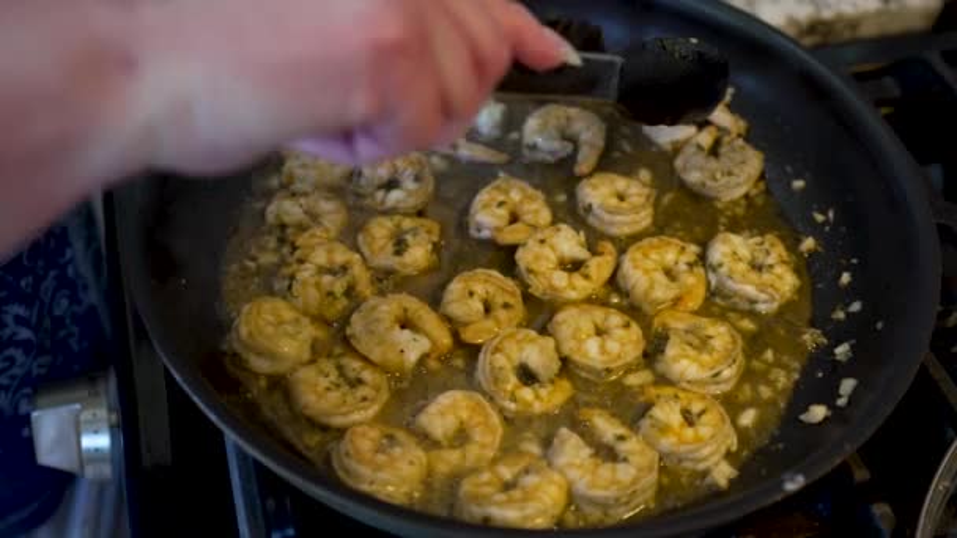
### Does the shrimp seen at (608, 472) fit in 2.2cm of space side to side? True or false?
false

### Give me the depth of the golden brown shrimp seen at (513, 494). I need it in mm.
approximately 634mm

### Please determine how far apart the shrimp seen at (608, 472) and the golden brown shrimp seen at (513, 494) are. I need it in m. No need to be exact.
approximately 0.04m

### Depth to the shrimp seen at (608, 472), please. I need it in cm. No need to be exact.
approximately 64cm

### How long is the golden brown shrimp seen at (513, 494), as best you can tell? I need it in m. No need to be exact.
approximately 0.04m

